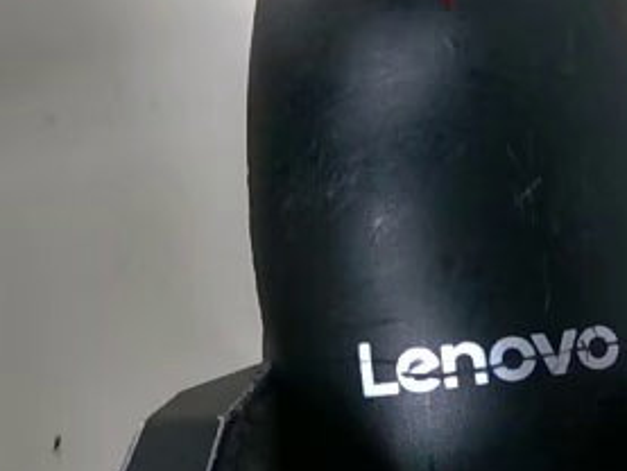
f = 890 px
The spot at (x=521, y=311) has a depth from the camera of 0.085 metres.
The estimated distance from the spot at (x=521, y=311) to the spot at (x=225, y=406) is 0.030 metres.
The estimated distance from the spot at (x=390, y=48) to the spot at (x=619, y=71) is 0.025 metres.
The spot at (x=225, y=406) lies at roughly 0.081 metres from the camera.
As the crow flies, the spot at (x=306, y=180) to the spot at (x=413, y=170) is 0.012 metres.
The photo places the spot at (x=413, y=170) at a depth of 0.092 metres.
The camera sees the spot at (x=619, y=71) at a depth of 0.097 metres.
